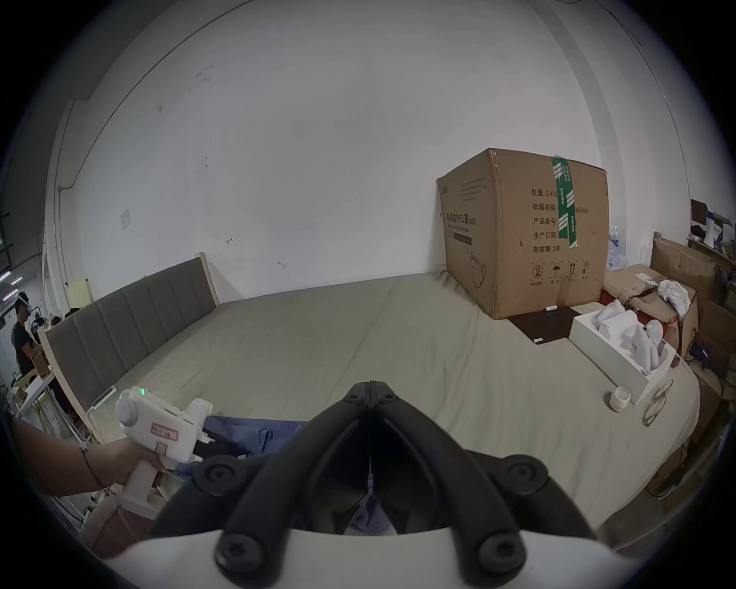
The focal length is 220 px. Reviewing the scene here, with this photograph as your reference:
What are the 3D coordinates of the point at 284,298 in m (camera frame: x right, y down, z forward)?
(-0.448, 0.020, 1.120)

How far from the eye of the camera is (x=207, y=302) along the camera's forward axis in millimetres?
1187

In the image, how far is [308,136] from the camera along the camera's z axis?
949 millimetres

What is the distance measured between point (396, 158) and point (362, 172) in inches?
7.52

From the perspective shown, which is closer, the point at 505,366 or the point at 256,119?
the point at 505,366

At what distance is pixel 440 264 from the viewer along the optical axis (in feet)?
3.788

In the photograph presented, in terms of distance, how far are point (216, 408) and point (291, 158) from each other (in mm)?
1184

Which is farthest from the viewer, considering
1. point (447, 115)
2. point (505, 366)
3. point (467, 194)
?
point (447, 115)

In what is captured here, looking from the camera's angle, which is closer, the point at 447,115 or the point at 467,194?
the point at 467,194

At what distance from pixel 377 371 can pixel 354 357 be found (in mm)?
86

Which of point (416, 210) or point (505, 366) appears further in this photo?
point (416, 210)

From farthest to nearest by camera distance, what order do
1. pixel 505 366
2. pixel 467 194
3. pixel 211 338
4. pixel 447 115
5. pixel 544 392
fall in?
pixel 447 115 > pixel 211 338 > pixel 467 194 > pixel 505 366 > pixel 544 392

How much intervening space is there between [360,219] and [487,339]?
2.830 ft

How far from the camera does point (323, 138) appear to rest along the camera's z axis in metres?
0.952

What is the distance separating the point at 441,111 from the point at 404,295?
1.018 metres

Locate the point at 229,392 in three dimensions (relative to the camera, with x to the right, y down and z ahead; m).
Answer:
(-0.350, 0.249, 0.444)

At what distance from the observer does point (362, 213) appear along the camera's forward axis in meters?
1.092

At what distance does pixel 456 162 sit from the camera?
95.1 cm

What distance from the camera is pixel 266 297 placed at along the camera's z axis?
122.5 centimetres

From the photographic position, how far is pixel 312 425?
0.237 ft

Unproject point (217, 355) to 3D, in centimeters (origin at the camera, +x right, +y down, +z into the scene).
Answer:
(-52.6, 21.2, 62.8)

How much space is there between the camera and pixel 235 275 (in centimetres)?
125.2

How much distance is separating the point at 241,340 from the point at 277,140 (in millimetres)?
1066
